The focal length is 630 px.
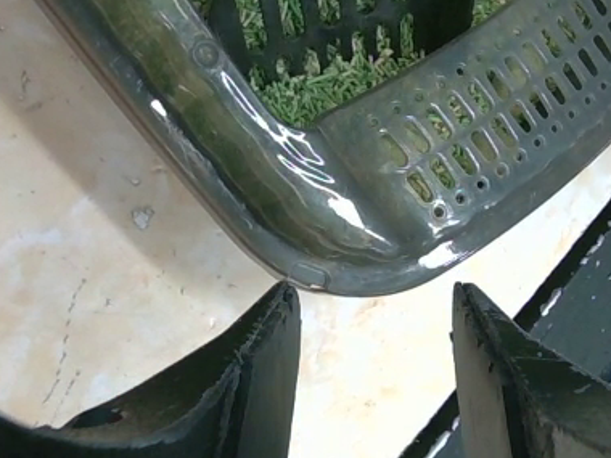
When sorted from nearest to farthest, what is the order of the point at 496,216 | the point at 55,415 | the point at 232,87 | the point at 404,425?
the point at 232,87 < the point at 496,216 < the point at 55,415 < the point at 404,425

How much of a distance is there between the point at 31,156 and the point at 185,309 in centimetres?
8.3

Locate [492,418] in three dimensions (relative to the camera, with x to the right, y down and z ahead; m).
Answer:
(0.030, 0.030, 0.098)

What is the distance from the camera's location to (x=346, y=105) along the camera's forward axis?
0.700 ft

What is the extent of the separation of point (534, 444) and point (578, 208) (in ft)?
0.939

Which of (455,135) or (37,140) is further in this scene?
(37,140)

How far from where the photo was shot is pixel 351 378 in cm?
29.0

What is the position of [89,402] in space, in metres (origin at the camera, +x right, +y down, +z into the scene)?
(-0.084, 0.068, 0.255)

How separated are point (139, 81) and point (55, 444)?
16.0 centimetres

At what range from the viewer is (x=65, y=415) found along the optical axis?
253 millimetres

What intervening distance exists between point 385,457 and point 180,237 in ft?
0.464

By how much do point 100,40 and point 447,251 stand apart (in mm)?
131

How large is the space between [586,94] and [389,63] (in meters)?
0.085

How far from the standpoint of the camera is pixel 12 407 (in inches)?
9.72

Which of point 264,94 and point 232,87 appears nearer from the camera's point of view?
point 232,87

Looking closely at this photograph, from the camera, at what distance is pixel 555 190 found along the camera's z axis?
243mm

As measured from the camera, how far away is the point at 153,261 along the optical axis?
26.1 cm

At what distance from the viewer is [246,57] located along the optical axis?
0.807 ft

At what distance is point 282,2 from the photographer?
241mm

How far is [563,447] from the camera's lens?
0.062 m

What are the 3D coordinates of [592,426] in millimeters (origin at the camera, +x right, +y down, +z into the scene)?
(32, 22, 68)

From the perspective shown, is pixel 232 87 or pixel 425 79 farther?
pixel 425 79

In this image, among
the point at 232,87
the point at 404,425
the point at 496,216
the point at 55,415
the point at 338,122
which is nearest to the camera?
the point at 232,87
